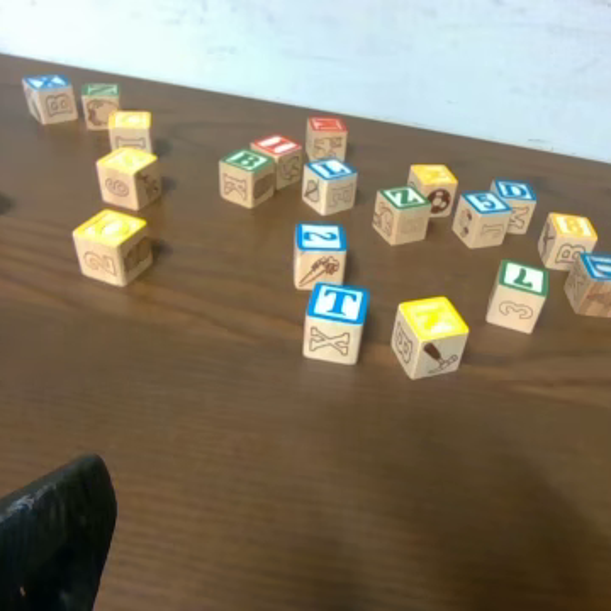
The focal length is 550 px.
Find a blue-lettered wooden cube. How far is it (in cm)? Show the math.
Position in the image: (335, 306)
Opposite edges: (327, 361), (341, 286)
Apparent span = √((341 − 327)² + (361 − 286)²) = 76 px
Real span ≈ 4.1 cm
Depth = focal length × real span / apparent span = 550 × 4.1 / 76 = 29.7 cm
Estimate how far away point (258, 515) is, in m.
0.226
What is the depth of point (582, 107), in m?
0.538
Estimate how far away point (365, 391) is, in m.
0.286
